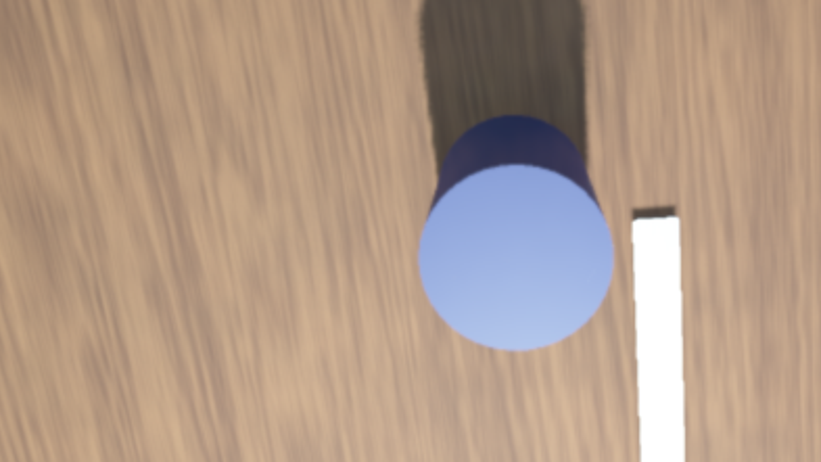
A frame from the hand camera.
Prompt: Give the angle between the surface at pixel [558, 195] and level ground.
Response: approximately 0°

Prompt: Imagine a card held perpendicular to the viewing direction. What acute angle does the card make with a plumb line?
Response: approximately 72°

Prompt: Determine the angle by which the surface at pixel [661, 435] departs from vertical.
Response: approximately 90°

